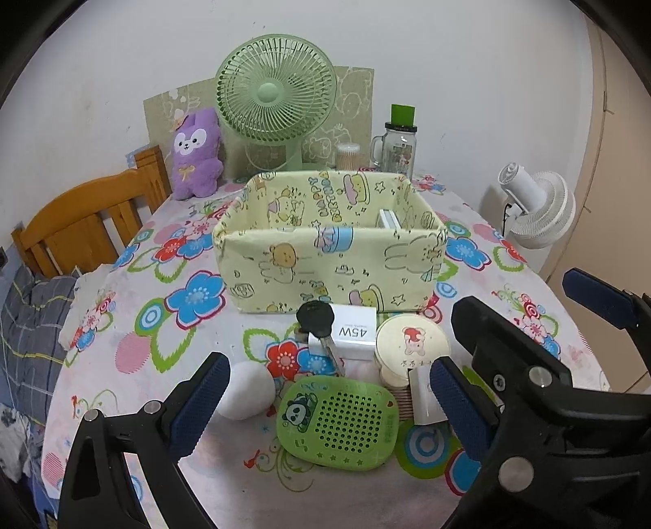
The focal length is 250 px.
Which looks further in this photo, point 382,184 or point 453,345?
point 382,184

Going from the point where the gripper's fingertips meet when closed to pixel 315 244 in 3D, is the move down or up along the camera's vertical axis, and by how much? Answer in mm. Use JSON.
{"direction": "up", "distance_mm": 64}

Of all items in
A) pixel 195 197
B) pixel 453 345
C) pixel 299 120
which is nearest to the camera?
pixel 453 345

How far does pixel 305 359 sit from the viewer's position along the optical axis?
0.214 m

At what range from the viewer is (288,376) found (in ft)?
0.658

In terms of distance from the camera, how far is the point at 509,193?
56.5 cm

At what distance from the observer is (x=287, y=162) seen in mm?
481

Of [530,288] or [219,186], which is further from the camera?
[219,186]

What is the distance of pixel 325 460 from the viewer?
0.463ft

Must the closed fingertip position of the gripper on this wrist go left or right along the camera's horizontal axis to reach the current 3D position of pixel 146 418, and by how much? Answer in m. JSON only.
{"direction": "left", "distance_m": 0.059}

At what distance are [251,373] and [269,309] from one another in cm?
7.4

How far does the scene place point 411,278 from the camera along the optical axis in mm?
212

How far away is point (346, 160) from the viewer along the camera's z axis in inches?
20.98

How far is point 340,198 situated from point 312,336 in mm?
190

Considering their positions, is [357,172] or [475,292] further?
[357,172]

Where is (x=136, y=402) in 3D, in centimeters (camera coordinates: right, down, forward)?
(-18.2, 11.2, 16.6)

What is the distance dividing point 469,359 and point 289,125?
1.382 ft

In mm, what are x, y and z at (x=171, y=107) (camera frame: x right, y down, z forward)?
(-393, -443, 415)

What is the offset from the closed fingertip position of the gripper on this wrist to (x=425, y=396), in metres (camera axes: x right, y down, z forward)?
(0.069, 0.045, 0.025)

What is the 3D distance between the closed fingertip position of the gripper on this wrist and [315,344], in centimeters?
7.2

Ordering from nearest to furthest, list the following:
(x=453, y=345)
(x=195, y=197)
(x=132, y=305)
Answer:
(x=453, y=345) → (x=132, y=305) → (x=195, y=197)

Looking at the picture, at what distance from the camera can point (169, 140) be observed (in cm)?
47.3

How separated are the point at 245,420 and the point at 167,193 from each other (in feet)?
2.052

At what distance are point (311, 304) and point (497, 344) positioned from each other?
6.61 inches

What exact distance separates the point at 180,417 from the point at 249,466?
12.0cm

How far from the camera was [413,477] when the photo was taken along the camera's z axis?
133 mm

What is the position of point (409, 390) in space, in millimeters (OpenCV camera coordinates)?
(68, 87, 186)
